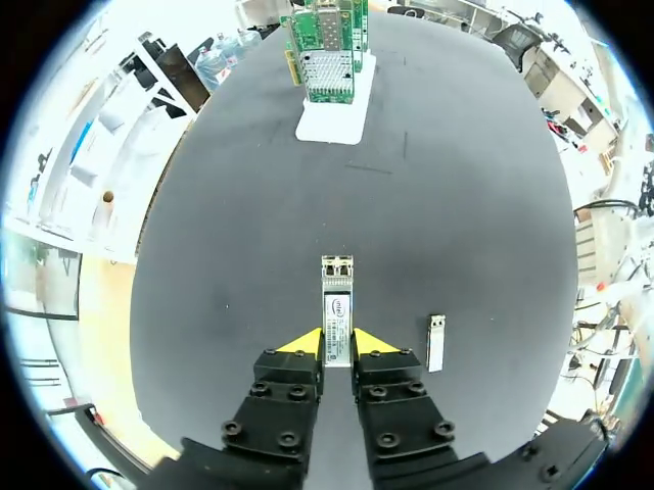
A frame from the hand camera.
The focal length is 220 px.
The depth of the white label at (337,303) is 4.1 inches.
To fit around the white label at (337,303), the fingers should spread 0.5 inches.
